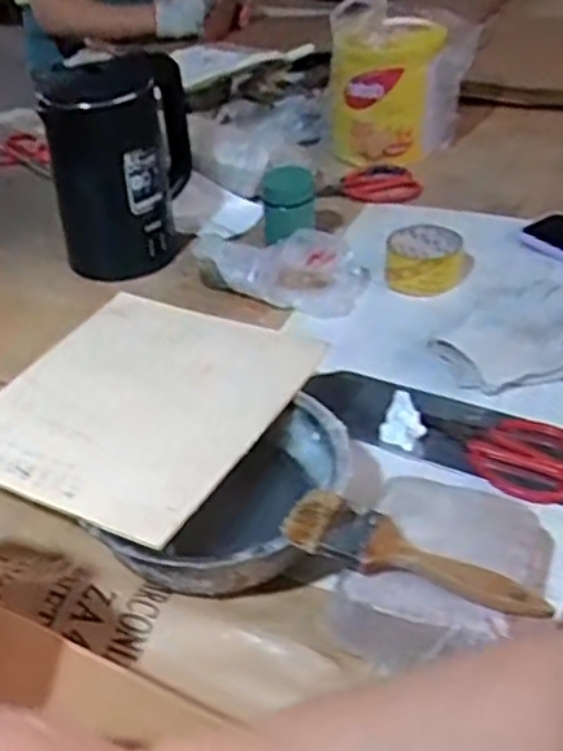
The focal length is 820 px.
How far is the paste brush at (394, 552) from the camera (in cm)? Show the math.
Edges: (292, 512), (550, 618)
Real size across the line of sight ≈ 18.6 cm
Size in the image = √((550 − 292)² + (618 − 512)²) = 279 px
Distance from the camera = focal length × real size ÷ size in the image = 820 × 18.6 ÷ 279 = 54.7 cm
